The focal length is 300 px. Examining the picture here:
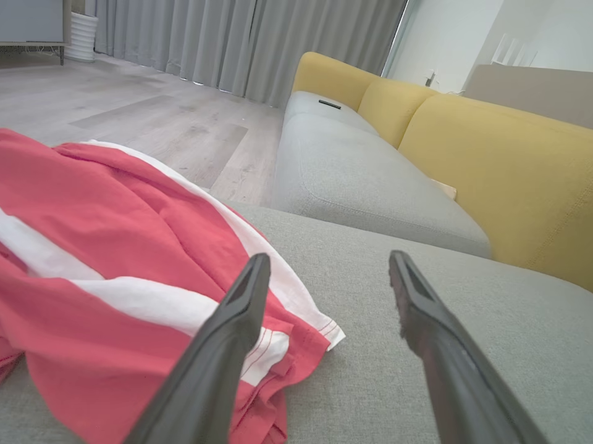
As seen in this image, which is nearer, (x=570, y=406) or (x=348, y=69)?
(x=570, y=406)

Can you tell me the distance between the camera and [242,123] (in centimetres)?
248.4

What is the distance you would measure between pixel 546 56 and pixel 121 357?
2.124 meters

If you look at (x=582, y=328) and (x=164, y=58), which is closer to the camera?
(x=582, y=328)

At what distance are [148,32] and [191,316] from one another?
13.050 ft

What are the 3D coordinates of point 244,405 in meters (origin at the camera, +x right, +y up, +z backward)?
(-0.030, -0.106, -0.172)

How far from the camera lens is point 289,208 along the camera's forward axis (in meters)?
0.708

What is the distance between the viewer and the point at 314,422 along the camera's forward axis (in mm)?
192

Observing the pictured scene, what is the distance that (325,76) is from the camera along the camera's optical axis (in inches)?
107.02

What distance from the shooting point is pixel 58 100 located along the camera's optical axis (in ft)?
5.690

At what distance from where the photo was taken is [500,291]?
15.84 inches

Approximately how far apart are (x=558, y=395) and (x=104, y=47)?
430.3 cm

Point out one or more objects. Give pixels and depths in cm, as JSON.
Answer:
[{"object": "garment", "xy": [87, 259], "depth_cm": 20.2}]

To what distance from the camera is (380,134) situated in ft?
6.357

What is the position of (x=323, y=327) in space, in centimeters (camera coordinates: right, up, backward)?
(2.2, -8.3, -23.1)

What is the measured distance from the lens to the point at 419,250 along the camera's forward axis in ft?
1.538

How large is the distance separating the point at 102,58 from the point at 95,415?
3.871 m

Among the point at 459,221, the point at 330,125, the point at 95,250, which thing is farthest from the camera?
the point at 330,125
